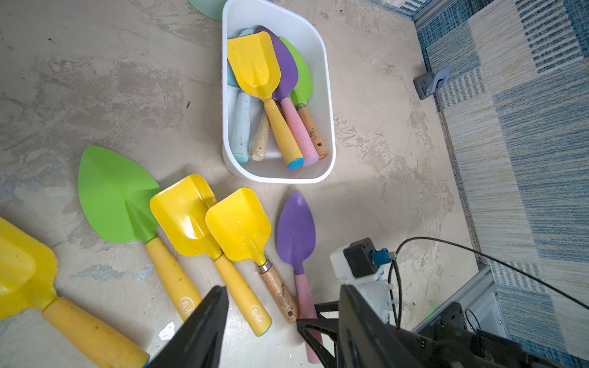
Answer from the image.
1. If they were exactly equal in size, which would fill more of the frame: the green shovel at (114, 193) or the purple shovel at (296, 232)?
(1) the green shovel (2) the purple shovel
(1) the green shovel
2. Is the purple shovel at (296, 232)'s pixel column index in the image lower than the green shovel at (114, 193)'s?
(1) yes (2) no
(2) no
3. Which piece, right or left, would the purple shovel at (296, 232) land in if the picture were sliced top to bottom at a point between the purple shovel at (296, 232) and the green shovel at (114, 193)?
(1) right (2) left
(1) right
